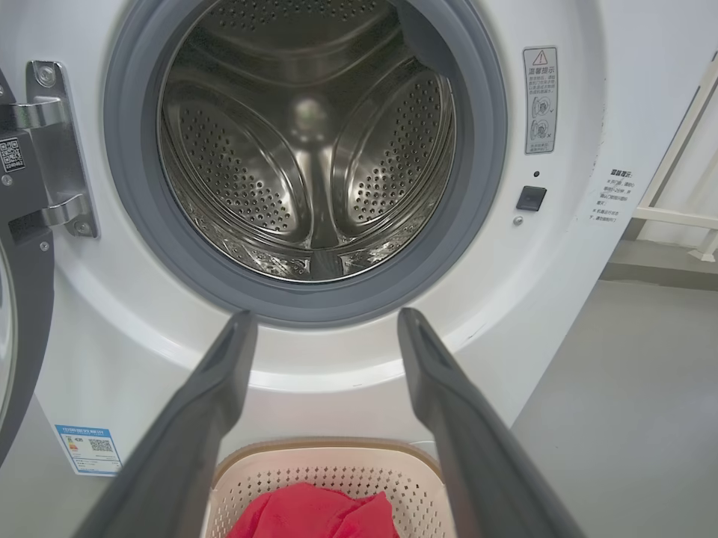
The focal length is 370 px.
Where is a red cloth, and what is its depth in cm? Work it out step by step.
Location: (304, 510)
Edge pixels: (244, 510), (392, 510)
Size in the image = 392 - 244 = 148 px
True size ≈ 17.4 cm
Depth = focal length · true size / size in the image = 370 · 17.4 / 148 = 43.5 cm
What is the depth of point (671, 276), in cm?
128.2
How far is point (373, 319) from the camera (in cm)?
40.7
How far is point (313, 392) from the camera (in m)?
0.43
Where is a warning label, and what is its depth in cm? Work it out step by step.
Location: (540, 60)
Edge pixels: (540, 48), (542, 152)
Size in the image = √((542 - 540)² + (152 - 48)²) = 104 px
True size ≈ 8.5 cm
Depth = focal length · true size / size in the image = 370 · 8.5 / 104 = 30.2 cm
